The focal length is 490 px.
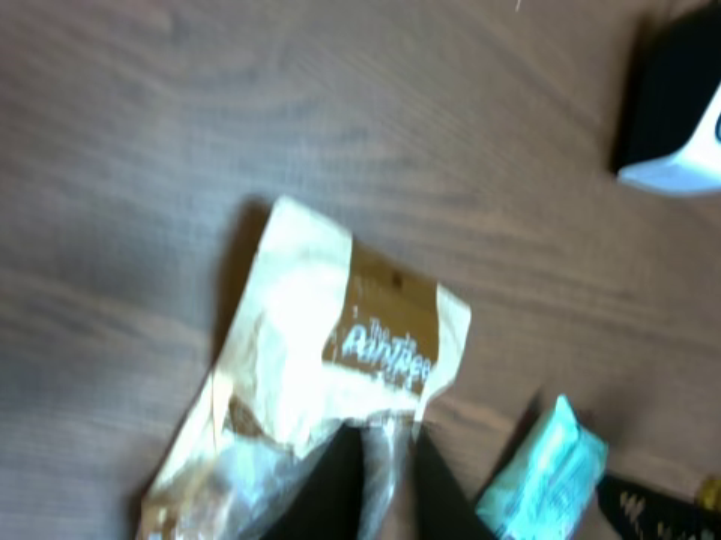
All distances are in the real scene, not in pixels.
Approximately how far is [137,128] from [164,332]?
3.53 inches

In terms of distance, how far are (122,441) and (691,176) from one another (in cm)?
37.4

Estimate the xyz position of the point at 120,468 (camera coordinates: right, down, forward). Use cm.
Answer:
(-10.8, 9.0, 22.4)

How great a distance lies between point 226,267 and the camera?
233 mm

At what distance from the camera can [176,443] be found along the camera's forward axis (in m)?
0.23

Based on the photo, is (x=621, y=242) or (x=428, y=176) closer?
(x=428, y=176)

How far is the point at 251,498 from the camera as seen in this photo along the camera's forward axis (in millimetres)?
241

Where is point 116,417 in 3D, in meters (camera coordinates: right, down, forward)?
(-0.108, 0.066, 0.220)

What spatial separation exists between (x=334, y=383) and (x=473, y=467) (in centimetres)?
15.7

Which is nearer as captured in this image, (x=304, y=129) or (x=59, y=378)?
(x=59, y=378)

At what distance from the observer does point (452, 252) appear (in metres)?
0.29

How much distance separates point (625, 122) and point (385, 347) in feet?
0.86

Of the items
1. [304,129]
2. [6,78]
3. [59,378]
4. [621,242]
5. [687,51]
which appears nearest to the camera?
[6,78]

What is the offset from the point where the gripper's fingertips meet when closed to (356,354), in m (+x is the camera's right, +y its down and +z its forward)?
(-0.005, 0.005, 0.131)

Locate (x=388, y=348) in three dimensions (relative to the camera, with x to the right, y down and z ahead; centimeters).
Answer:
(1.3, 3.8, 23.3)

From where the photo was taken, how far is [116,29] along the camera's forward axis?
201 mm

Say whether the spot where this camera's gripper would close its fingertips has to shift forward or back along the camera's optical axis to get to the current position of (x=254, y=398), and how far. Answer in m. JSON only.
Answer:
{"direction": "forward", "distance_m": 0.128}

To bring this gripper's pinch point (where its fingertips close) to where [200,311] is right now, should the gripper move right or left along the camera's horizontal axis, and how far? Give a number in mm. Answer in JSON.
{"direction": "left", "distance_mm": 78}

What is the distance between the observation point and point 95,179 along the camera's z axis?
204 millimetres

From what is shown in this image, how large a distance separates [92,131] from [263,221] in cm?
7.9

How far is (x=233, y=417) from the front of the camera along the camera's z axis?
23.9 centimetres

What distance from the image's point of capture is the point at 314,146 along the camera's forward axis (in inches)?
9.65

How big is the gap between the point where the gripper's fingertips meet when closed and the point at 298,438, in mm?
145

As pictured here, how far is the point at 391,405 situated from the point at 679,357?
333 millimetres

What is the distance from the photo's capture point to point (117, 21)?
0.20 m

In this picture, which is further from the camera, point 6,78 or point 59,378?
point 59,378

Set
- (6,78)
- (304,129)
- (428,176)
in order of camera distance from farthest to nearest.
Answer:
(428,176), (304,129), (6,78)
